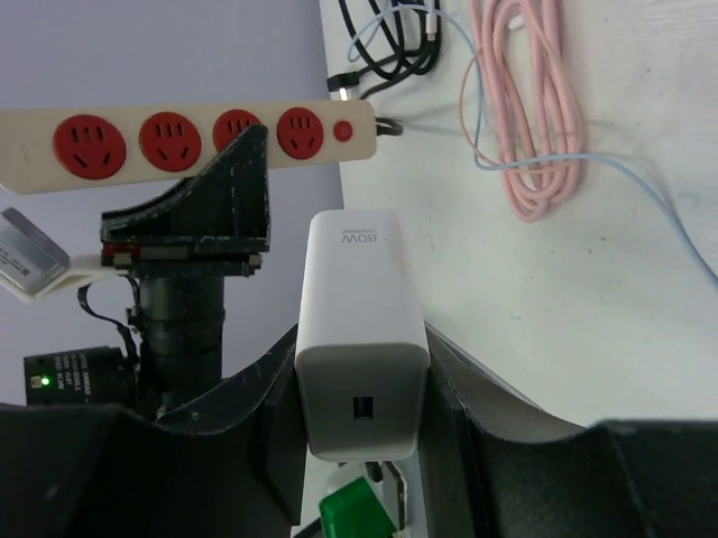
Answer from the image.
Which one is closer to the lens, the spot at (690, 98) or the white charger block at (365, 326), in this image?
The white charger block at (365, 326).
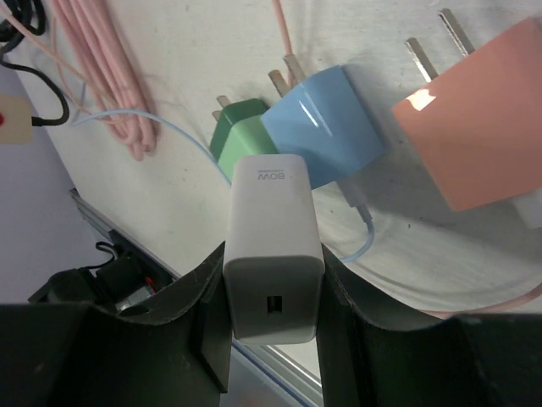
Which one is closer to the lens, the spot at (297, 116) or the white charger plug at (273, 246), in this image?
The white charger plug at (273, 246).
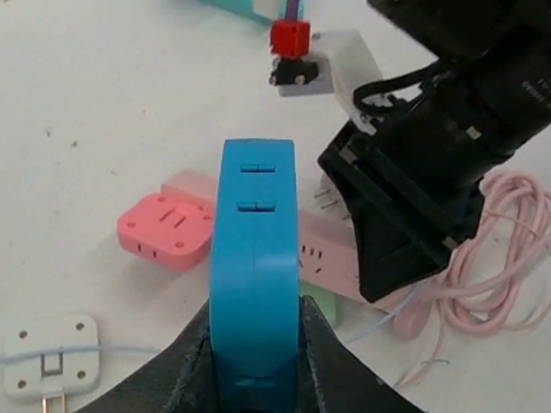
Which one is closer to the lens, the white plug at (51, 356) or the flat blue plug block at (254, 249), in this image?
The flat blue plug block.
